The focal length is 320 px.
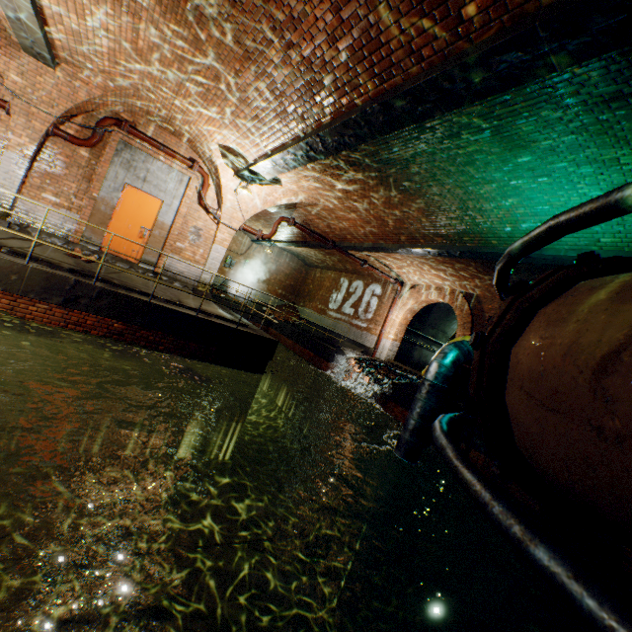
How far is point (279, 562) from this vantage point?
8.48 m

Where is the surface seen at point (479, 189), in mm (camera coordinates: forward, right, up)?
(6250, 3232, 2510)

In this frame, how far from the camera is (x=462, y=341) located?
8039 millimetres

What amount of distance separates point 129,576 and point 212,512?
99.6 inches

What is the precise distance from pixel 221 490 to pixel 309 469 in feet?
14.4

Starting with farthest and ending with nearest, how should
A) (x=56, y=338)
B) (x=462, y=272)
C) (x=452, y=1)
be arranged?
(x=462, y=272), (x=56, y=338), (x=452, y=1)

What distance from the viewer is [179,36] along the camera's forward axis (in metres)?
5.28

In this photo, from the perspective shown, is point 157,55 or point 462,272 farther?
point 462,272

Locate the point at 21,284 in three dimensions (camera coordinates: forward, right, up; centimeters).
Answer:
(683, -637, 67)

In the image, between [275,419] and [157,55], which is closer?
[157,55]

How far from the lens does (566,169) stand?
16.0 feet

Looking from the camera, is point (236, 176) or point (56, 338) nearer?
point (56, 338)

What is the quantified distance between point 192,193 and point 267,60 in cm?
606

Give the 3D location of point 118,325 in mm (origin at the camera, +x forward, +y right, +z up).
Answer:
(8008, -4992, -238)

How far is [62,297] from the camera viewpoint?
23.8ft

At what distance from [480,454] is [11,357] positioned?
12.1m

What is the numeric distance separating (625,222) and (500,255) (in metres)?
2.57

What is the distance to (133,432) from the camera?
28.7 feet

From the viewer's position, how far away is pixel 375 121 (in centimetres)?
473

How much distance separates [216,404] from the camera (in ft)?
32.3

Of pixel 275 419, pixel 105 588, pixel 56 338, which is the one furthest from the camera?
pixel 275 419

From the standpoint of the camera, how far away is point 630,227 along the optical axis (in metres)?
5.32

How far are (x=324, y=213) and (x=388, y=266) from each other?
17.4 feet
